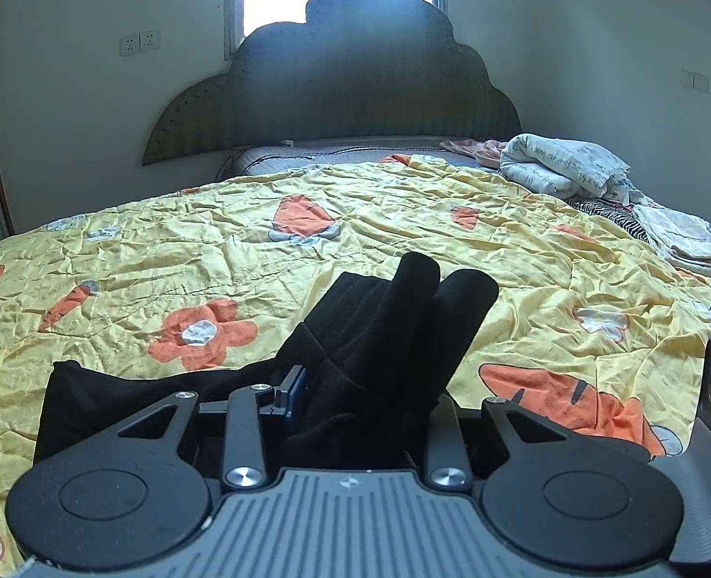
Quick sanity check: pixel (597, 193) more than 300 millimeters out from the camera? yes
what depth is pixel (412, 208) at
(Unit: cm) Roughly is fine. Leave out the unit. 56
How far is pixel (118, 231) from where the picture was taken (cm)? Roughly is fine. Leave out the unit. 48
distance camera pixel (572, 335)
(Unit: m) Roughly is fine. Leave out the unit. 0.29
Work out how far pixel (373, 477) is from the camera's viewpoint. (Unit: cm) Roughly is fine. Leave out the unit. 6
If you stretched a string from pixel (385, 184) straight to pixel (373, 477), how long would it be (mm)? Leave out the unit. 656
